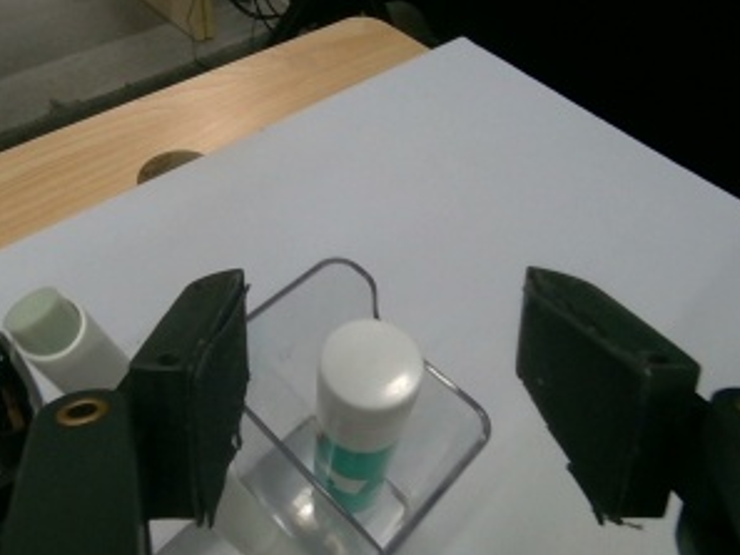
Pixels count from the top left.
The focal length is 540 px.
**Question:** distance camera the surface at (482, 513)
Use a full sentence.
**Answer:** From the look of it, the surface at (482, 513) is 212 millimeters from the camera.

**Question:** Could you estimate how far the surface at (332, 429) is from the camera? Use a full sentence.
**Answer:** The camera is separated from the surface at (332, 429) by 141 millimeters.

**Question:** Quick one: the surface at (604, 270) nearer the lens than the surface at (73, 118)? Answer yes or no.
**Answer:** yes

